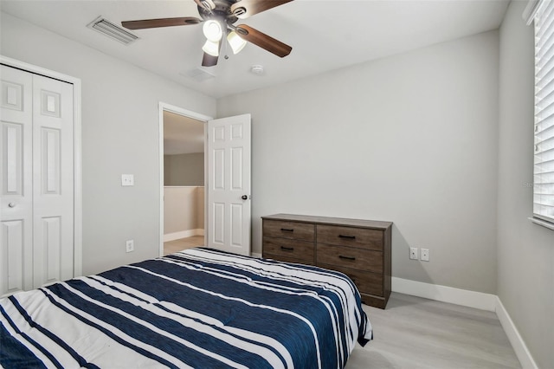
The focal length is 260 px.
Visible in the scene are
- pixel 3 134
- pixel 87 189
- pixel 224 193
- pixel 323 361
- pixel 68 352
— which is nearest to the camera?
pixel 68 352

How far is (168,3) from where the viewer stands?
6.70 ft

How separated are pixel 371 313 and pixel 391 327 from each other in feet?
0.80

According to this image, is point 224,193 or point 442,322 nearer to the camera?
point 442,322

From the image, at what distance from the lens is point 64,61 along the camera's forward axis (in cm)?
252

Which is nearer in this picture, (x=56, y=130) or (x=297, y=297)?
(x=297, y=297)

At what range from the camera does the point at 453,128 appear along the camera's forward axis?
2582 millimetres

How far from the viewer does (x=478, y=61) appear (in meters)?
2.47

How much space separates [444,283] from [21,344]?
3.10 meters

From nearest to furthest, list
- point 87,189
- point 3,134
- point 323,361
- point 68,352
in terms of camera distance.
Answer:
1. point 68,352
2. point 323,361
3. point 3,134
4. point 87,189

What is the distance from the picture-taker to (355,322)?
1.53 meters

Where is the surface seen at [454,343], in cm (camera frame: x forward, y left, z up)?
(192, -129, -115)

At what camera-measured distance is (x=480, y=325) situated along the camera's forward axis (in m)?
2.16

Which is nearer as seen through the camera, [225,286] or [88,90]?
[225,286]

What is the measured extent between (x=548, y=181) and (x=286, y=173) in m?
2.62

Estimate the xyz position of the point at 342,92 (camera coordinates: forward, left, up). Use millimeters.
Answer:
(3188, -787, 1111)

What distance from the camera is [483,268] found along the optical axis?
2.46 m

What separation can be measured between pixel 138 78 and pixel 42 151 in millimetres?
1310

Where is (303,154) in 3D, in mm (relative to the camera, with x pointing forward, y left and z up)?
(3498, -349, 395)

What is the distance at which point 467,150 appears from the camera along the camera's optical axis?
99.4 inches

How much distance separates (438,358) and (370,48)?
2737 mm

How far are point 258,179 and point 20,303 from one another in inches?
113

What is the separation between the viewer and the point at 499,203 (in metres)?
2.34
